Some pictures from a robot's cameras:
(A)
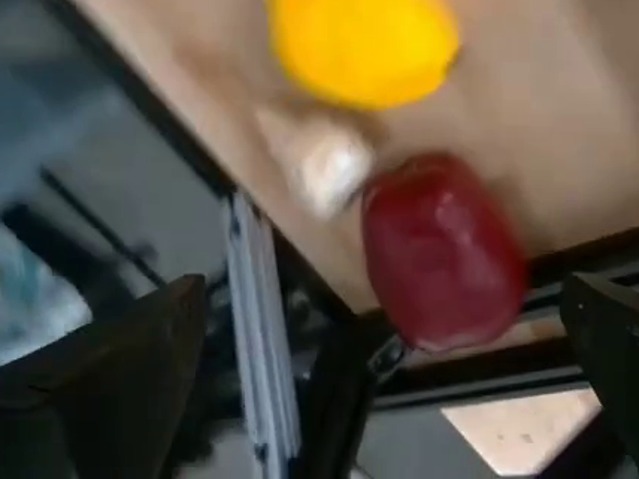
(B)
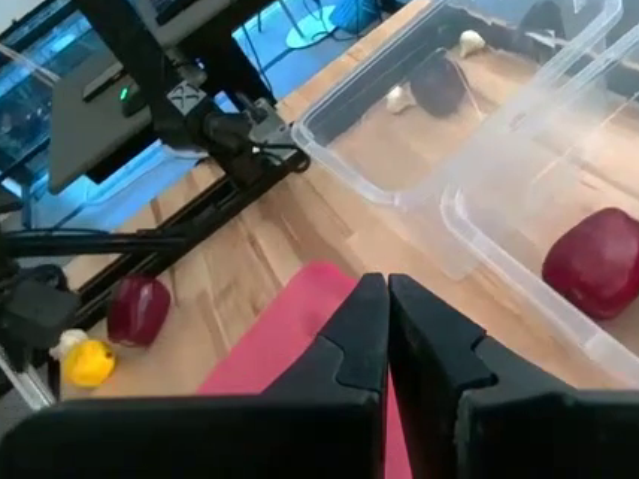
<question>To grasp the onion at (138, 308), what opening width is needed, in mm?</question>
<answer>63 mm</answer>
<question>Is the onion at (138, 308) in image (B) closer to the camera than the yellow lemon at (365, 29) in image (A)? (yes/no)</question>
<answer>no</answer>
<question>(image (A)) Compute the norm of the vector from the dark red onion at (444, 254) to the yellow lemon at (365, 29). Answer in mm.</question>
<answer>98 mm</answer>
